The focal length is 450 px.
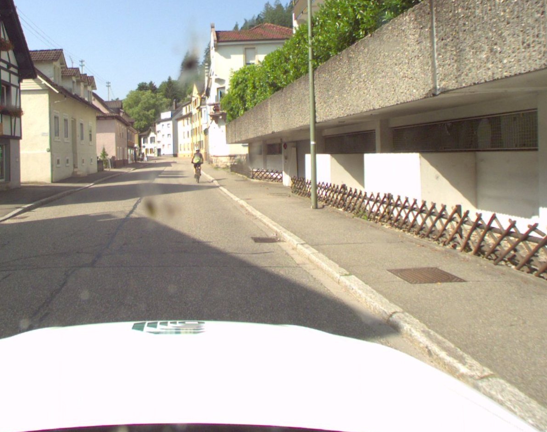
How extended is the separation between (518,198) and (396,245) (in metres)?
2.11

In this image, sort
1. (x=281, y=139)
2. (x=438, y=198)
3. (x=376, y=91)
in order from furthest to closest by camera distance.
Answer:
(x=281, y=139) → (x=438, y=198) → (x=376, y=91)

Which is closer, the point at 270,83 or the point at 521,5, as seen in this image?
the point at 521,5

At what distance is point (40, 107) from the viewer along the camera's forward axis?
72.7 feet

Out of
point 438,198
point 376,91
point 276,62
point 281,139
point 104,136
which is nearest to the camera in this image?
point 376,91

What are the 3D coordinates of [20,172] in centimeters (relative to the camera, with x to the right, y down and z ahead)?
(-1186, -188, 1891)

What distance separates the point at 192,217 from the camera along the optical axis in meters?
10.5

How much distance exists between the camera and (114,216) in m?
10.4

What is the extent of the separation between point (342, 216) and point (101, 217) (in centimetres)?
546

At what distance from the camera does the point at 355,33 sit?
8.80 meters

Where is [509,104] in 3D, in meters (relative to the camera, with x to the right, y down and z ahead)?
(3.52, -1.77, 7.90)

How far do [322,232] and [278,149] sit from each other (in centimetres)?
1567

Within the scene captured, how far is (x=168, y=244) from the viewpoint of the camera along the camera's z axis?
24.3 feet

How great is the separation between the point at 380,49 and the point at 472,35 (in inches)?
92.2

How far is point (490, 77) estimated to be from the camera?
17.9 ft

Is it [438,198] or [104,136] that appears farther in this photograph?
[104,136]

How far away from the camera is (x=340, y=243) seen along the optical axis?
24.4ft

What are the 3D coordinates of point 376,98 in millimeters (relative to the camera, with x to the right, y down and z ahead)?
(1679, -2034, 8197)

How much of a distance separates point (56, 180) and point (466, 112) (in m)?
21.6

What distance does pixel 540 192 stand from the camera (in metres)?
7.22

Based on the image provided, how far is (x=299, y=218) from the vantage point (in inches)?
391

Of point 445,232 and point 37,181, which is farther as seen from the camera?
point 37,181

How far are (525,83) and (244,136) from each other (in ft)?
56.4
